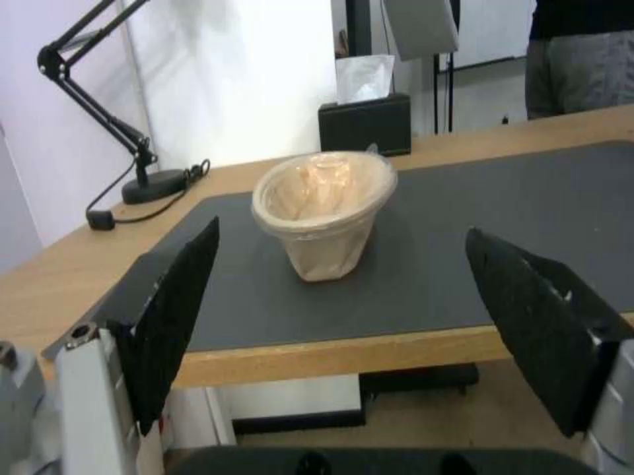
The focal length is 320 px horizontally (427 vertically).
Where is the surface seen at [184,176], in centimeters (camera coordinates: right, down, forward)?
(-29.5, -10.8, 71.7)

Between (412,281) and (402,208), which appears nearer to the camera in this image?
(412,281)

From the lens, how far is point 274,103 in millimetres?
835

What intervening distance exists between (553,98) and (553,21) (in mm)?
183

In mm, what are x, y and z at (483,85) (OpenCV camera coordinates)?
(1448, -1018, 2792)

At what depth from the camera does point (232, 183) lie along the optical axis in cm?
70.8

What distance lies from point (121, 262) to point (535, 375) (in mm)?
487

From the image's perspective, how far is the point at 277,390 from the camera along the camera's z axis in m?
1.247

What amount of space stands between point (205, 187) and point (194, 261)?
640mm

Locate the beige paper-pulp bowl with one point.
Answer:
(323,208)

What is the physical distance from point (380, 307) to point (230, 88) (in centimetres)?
70.0

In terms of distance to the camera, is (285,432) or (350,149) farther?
(285,432)

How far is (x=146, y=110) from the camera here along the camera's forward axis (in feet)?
2.813

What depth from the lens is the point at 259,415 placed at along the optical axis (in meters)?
1.292

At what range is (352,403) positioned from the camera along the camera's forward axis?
124.7 centimetres

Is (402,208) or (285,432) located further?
(285,432)

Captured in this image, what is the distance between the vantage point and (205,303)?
1.100 feet

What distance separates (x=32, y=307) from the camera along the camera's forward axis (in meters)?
0.377
